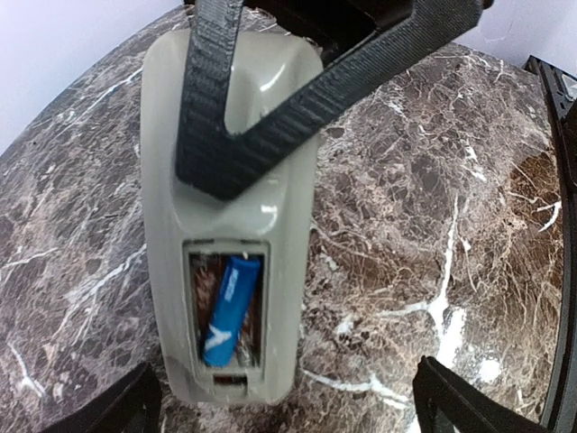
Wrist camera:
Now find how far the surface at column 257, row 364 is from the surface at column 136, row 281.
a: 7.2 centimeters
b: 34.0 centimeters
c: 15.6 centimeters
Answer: c
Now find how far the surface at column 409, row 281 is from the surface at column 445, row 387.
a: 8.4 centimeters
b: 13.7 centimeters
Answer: b
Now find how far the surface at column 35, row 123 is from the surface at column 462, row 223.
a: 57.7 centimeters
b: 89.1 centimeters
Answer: a
